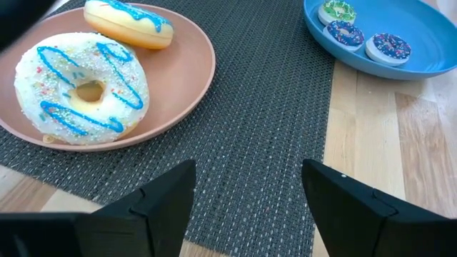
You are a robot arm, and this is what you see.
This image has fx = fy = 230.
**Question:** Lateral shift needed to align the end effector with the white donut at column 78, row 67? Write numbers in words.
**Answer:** Four inches to the left.

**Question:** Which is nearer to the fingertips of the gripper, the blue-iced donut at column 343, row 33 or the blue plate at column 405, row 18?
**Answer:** The blue-iced donut.

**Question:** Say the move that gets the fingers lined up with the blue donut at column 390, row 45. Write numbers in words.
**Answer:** Seven inches to the right, two inches up.

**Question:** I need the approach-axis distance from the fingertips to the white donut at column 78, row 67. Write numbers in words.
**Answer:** Two inches.

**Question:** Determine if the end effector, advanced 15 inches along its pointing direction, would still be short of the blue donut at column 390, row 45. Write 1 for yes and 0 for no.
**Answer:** 0

